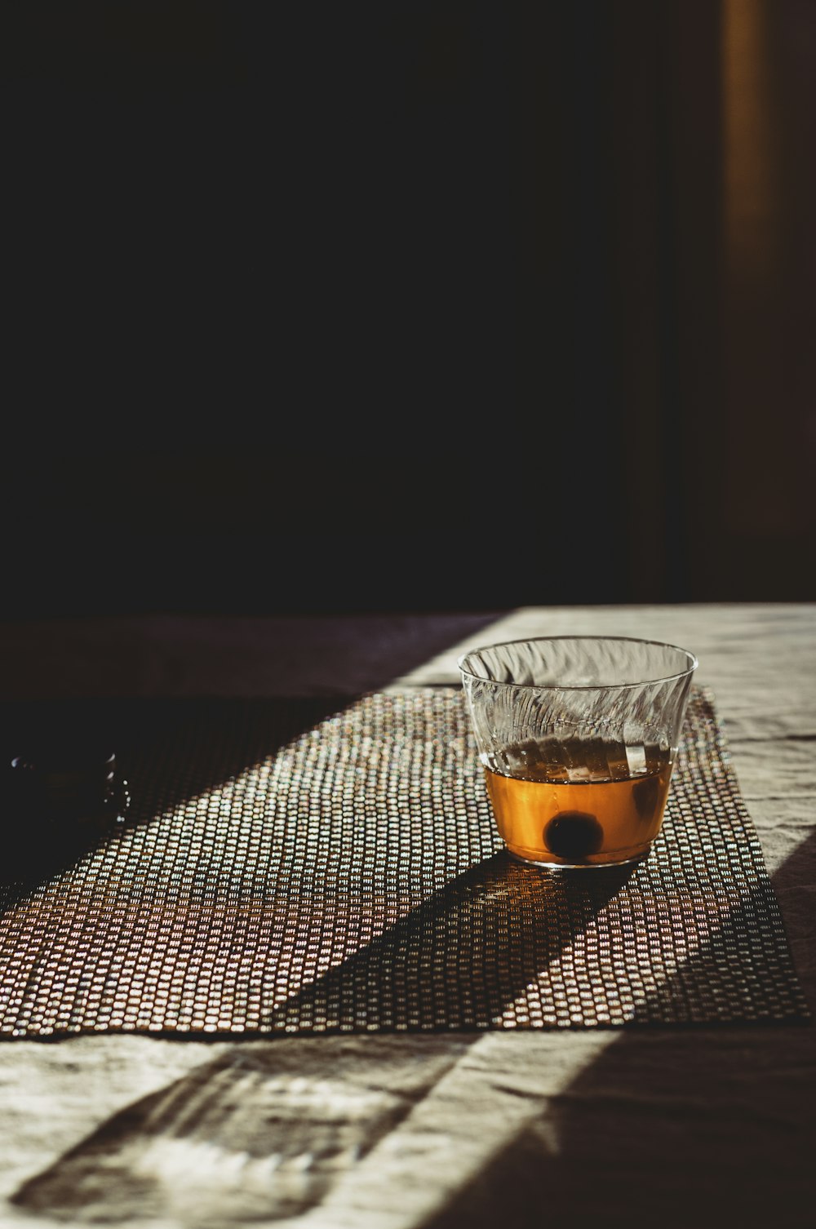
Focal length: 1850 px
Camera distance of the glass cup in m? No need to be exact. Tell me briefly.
Roughly 0.69 m.

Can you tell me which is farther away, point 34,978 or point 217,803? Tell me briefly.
The farther one is point 217,803.

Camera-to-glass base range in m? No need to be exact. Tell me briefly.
Depth: 0.67 m.

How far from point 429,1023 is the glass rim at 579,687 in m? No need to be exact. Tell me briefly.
I get 0.14 m.

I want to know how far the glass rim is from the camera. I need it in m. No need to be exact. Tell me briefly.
0.67 m.

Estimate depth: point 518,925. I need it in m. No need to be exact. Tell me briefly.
Around 0.63 m.

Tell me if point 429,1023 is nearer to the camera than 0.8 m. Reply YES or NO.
YES.

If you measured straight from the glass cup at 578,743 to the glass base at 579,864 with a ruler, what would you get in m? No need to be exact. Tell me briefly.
My estimate is 0.05 m.

